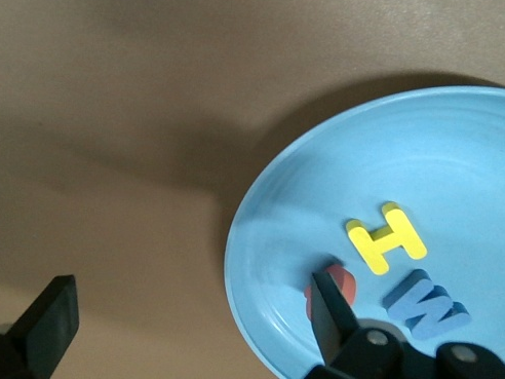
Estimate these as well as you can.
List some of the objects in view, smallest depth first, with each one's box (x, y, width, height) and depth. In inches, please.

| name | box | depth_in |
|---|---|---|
| yellow letter H | [346, 202, 81, 73] | 7.7 |
| blue letter W | [383, 269, 88, 71] | 8.2 |

